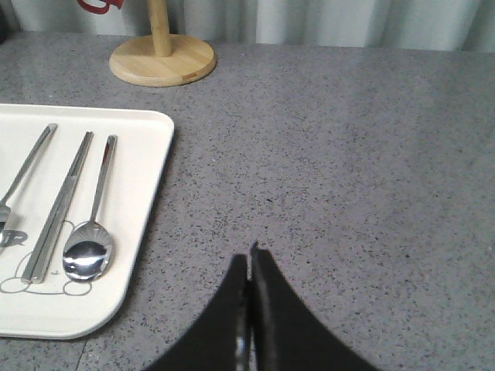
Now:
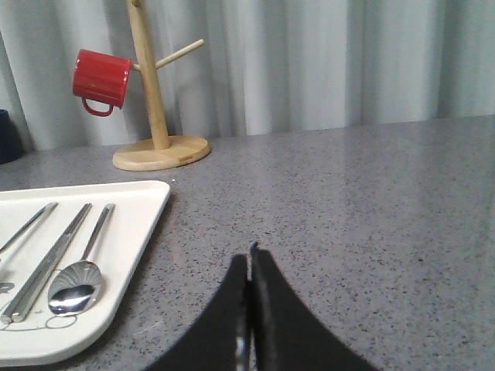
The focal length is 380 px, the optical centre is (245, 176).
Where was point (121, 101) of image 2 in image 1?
[120, 3]
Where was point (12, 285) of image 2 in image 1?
[26, 236]
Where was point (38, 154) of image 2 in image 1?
[25, 37]
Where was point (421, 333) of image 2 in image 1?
[393, 341]
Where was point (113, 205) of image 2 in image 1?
[116, 139]
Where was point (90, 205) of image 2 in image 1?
[91, 135]
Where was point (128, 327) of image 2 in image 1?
[138, 300]
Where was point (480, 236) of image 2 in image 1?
[467, 234]
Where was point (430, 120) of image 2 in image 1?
[455, 51]
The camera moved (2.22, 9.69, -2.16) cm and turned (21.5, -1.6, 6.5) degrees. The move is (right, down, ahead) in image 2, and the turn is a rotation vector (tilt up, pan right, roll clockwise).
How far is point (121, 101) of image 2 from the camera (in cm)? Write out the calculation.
Same point in image 1: (120, 3)
Lens distortion: small
Without the rotation = (120, 3) rotated by (-21.5, 1.6, -6.5) degrees = (132, 170)
Parallax in y = 170 − 101 = 69 px
Pixels from centre = 170 − 176 = -6 px
Depth = (focal length × move down − pixels from centre × move ahead) / parallax = (380 × 9.69 − (-6) × (-2.16)) / 69 = (3682.2 − 12.96) / 69 = 3669.24 / 69 = 53.2 cm
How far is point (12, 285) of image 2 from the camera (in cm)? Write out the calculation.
Same point in image 1: (26, 236)
Lens distortion: small
Without the rotation = (26, 236) rotated by (-21.5, 1.6, -6.5) degrees = (25, 426)
Parallax in y = 426 − 285 = 141 px
Pixels from centre = 426 − 176 = 250 px
Depth = (focal length × move down − pixels from centre × move ahead) / parallax = (380 × 9.69 − 250 × (-2.16)) / 141 = (3682.2 − (-540)) / 141 = 4222.2 / 141 = 29.9 cm
